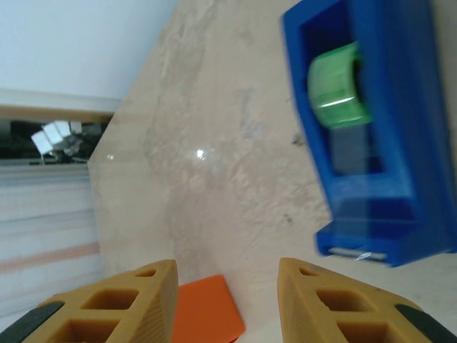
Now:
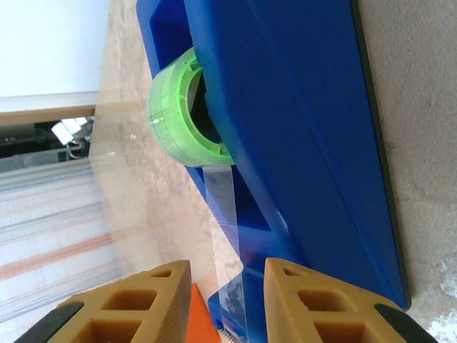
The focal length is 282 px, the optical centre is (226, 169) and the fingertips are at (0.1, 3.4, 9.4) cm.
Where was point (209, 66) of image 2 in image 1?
[373, 51]
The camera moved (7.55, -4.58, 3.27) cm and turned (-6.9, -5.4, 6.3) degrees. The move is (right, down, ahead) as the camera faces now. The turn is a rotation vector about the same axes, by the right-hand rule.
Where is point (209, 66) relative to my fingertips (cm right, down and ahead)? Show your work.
In image 1: (373, 51)
Lens distortion: small
Without the rotation = (373, 51) rotated by (6.9, 5.4, -6.3) degrees = (402, -19)
Parallax in x = 402 - 209 = 193 px
Pixels from centre = 402 - 226 = 176 px
Depth = (focal length * move right - pixels from centre * move ahead) / parallax = (282 * 7.55 - 176 * 3.27) / 193 = (2129.1 - 575.52) / 193 = 1553.58 / 193 = 8.0 cm
Right of the camera = (x - centre x) * depth / focal length = (209 - 226) * 8.0 / 282 = -0.5 cm
Down from the camera = (y - centre y) * depth / focal length = (66 - 169) * 8.0 / 282 = -2.9 cm
Offset = (right, down, depth) - fingertips = (-0.5, -2.9, 8.0) - (0.1, 3.4, 9.4) = (-0.6, -6.3, -1.4) cm
Would the fingertips close on that exact spot? no
